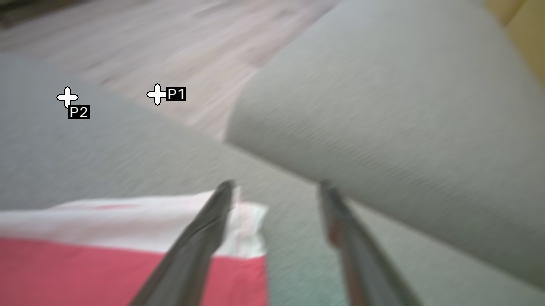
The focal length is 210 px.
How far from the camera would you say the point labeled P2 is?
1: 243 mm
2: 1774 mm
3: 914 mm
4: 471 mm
1: 243 mm
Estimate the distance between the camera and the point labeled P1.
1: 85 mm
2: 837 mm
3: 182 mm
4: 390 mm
2: 837 mm
